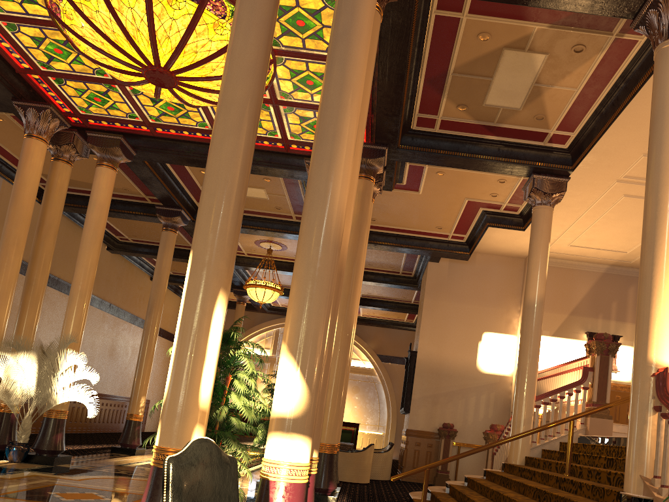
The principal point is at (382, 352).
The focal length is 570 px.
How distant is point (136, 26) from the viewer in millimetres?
6950

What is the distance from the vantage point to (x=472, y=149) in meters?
9.55

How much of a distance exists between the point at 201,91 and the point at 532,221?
5748 millimetres

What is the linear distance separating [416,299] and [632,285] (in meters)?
8.12

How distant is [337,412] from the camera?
903 cm

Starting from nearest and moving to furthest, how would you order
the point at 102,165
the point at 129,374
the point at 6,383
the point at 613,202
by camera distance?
the point at 6,383 → the point at 102,165 → the point at 613,202 → the point at 129,374

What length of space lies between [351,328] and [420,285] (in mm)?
9228

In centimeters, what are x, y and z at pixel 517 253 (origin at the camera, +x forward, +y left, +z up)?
(1524, -368, 265)

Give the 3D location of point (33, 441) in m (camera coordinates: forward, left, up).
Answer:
(13.45, 8.15, -2.11)

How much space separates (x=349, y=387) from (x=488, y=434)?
15502 millimetres

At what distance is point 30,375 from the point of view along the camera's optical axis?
938 centimetres

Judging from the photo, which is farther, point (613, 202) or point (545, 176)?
point (613, 202)

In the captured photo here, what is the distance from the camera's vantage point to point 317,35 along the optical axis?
7.40 m

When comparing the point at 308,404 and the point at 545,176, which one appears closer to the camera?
the point at 308,404

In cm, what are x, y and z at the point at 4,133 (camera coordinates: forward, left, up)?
(1141, 758, 440)

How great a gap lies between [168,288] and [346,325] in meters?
16.5

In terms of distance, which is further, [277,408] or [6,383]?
[6,383]

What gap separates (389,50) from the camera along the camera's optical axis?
7.09 meters

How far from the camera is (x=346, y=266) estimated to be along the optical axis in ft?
30.6

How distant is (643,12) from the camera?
591 cm

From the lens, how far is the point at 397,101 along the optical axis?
8.17 meters

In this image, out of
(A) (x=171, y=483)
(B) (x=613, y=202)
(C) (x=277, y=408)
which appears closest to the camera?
(A) (x=171, y=483)

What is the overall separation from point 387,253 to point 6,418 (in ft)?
33.1
